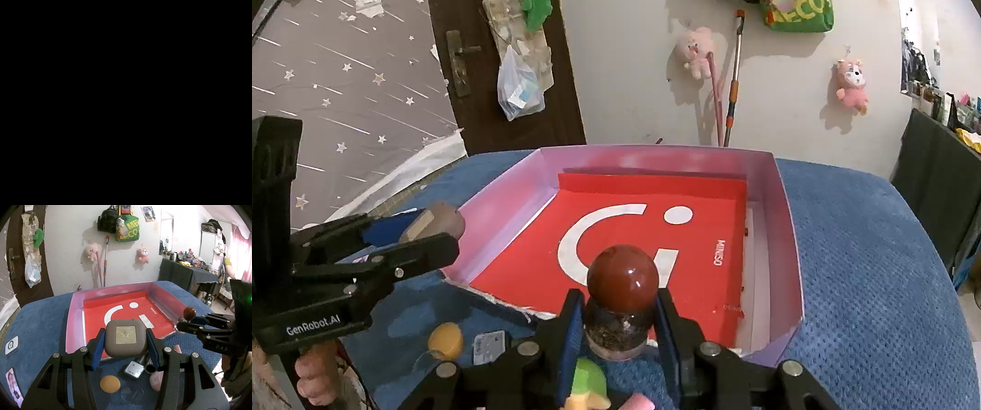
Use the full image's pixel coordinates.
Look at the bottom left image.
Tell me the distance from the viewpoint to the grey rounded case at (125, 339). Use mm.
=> about 99 millimetres
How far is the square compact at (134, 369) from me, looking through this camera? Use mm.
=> about 157 millimetres
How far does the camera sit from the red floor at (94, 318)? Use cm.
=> about 29.9 centimetres
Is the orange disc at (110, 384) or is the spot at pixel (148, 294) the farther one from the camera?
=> the spot at pixel (148, 294)
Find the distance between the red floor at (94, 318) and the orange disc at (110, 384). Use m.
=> about 0.208 metres
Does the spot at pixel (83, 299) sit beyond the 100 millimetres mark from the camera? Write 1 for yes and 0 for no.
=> 1
